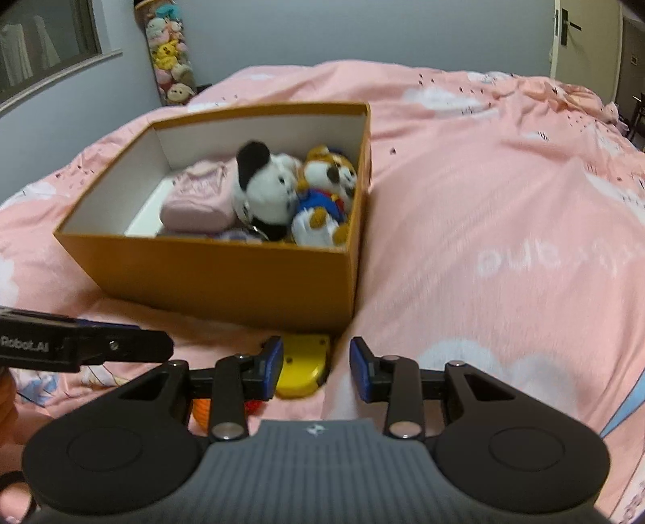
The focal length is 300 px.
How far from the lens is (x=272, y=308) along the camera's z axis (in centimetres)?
23.6

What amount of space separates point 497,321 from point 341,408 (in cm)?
10.1

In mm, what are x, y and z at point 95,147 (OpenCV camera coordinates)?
(-539, -304, 547)

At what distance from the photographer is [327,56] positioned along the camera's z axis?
1.59 meters

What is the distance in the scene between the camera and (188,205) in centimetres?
30.3

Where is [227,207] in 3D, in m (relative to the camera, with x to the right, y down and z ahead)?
(-0.095, -0.069, 0.311)

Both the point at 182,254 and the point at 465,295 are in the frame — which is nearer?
the point at 465,295

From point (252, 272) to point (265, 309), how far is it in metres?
0.05

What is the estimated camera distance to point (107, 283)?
278mm

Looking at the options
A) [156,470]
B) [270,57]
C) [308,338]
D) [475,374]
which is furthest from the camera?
[270,57]

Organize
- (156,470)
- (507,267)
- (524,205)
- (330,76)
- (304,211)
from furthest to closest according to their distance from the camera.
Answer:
1. (330,76)
2. (304,211)
3. (524,205)
4. (507,267)
5. (156,470)

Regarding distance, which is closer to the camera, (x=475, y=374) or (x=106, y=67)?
(x=475, y=374)

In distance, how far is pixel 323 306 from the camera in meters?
0.22

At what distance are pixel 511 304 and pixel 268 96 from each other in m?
0.61

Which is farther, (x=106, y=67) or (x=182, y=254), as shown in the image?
(x=106, y=67)

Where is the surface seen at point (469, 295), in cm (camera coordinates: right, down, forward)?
(7.6, 1.2, 13.7)

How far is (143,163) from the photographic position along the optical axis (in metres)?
0.35

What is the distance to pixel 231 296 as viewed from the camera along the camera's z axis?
9.18 inches

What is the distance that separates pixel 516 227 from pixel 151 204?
41.1cm

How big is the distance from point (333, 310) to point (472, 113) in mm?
592

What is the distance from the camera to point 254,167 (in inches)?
11.22

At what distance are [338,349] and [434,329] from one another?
101 mm

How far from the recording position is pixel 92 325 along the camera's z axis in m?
0.12
